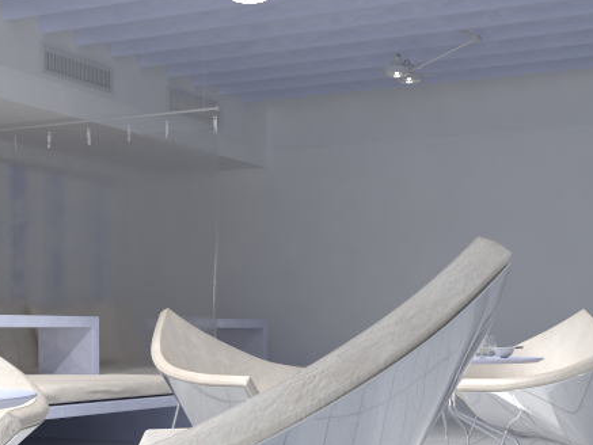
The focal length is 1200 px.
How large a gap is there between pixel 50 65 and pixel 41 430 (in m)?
2.25

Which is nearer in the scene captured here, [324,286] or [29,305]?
[29,305]

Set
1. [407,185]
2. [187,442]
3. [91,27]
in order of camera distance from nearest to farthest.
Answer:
1. [187,442]
2. [91,27]
3. [407,185]

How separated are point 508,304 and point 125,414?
315 centimetres

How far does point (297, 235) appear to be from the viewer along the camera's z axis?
973 centimetres

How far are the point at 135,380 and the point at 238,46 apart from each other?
103 inches

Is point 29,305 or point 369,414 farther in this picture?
point 29,305

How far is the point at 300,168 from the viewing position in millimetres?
9764

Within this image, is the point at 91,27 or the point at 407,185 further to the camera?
the point at 407,185

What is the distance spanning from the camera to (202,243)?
7.13m

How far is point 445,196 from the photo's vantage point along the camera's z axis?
9194 millimetres

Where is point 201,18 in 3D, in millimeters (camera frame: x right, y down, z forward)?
(-563, -1206, 7270)

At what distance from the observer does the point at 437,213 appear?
9210mm

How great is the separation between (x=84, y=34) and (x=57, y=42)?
21 cm

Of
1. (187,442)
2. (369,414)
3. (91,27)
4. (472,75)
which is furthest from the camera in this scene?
(472,75)

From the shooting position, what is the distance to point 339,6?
6867 millimetres

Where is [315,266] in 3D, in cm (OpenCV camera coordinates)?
(15, 35, 963)

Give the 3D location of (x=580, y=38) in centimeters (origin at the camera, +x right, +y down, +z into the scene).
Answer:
(178, -115, 766)

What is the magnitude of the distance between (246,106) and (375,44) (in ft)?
6.45

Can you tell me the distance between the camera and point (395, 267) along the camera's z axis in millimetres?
9321

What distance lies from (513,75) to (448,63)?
1.67 feet

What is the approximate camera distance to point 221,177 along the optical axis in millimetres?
10083

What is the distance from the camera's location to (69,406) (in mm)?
5741
